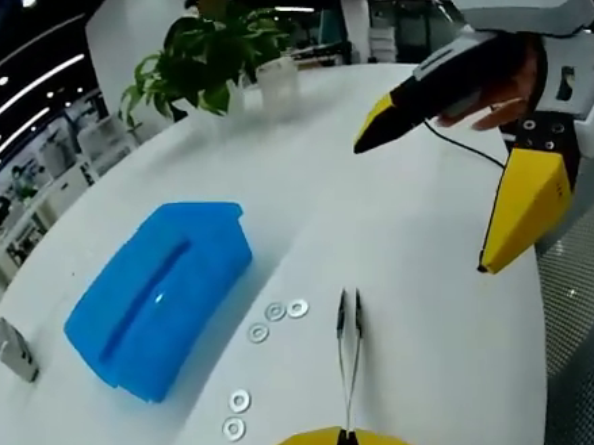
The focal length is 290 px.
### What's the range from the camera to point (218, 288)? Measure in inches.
I'd estimate 8.7 in.

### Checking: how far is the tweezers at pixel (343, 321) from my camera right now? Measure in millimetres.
I'd estimate 179 mm.

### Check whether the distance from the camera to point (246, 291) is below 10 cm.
nope

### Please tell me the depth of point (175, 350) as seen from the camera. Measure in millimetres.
Depth: 179 mm.

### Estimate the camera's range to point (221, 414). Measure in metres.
Depth: 0.148 m.

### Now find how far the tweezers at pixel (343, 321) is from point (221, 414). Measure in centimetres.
Around 10.4 cm, point to point.

